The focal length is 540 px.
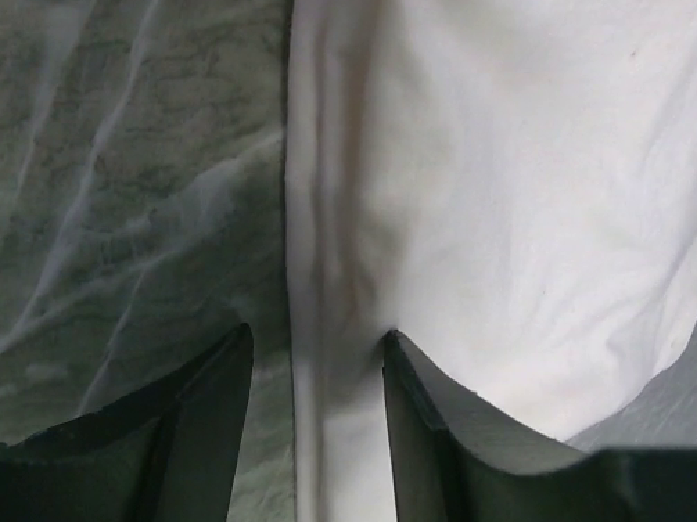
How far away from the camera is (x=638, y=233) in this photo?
0.21 m

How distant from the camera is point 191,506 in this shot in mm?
92

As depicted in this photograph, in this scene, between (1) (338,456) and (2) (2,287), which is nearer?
(2) (2,287)

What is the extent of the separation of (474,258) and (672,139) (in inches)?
3.83

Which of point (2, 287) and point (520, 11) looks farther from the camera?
point (520, 11)

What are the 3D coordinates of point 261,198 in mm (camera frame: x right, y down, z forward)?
(-22, -16, 136)

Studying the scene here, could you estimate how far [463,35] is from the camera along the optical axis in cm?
12.4

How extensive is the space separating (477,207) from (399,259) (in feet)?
0.09

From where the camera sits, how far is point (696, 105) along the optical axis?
198 millimetres

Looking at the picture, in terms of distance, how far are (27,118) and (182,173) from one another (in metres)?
0.03

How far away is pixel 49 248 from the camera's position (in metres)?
0.11

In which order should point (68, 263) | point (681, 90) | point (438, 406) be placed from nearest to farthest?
point (438, 406) → point (68, 263) → point (681, 90)

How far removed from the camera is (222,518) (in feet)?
0.38

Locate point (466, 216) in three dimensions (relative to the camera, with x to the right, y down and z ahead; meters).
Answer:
(0.032, -0.012, 0.149)

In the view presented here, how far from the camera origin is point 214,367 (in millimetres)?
110

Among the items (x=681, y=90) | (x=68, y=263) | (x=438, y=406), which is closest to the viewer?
(x=438, y=406)

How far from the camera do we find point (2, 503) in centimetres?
4.6

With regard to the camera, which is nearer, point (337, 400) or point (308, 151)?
point (308, 151)

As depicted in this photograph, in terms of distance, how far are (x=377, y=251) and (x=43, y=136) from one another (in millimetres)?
78

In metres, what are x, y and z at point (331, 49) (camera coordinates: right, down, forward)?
(-0.004, -0.046, 0.119)

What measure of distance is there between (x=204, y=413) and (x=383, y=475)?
0.10 meters

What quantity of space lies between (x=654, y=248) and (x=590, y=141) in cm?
7.7

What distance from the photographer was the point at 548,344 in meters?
0.21
